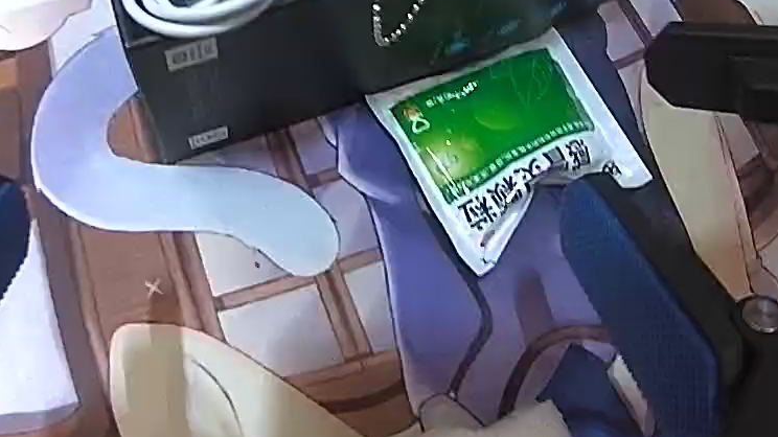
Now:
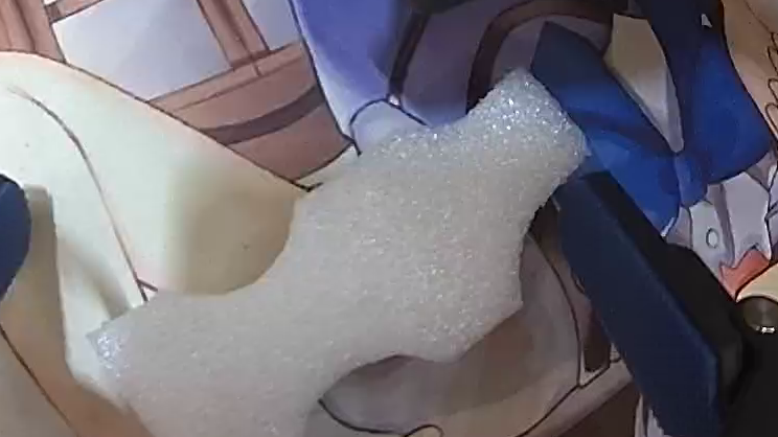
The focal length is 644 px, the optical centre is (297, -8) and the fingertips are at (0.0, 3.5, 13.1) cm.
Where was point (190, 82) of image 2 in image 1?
[314, 368]
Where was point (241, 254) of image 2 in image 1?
out of view
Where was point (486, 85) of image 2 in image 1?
[517, 390]
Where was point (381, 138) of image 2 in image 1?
[439, 420]
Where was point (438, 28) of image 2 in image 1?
[494, 343]
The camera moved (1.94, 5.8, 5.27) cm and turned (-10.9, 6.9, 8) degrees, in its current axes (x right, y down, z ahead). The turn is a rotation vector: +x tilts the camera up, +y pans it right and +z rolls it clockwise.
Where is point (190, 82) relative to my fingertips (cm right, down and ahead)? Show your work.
Same point in image 1: (314, 368)
Lens distortion: too large to triangulate
Estimated depth: about 13.1 cm
Right of the camera = (x - centre x) * depth / focal length = (190 - 297) * 13.1 / 644 = -2.2 cm
Down from the camera = (y - centre y) * depth / focal length = (82 - (-8)) * 13.1 / 644 = 1.8 cm
From the fingertips = (right, down, depth) - fingertips = (-2.2, 1.8, 13.1) - (0.0, 3.5, 13.1) = (-2.2, -1.7, 0.0) cm
Is that point where the fingertips would close? maybe
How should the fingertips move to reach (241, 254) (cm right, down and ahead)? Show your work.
Same point in image 1: out of view, so can't triangulate
Estimated depth: about 11.7 cm
Right of the camera: about -1.1 cm
Down from the camera: about 5.1 cm
From the fingertips = (right, down, depth) - fingertips = (-1.1, 5.1, 11.7) - (0.0, 3.5, 13.1) = (-1.1, 1.6, -1.4) cm
Is that point where the fingertips would close? maybe
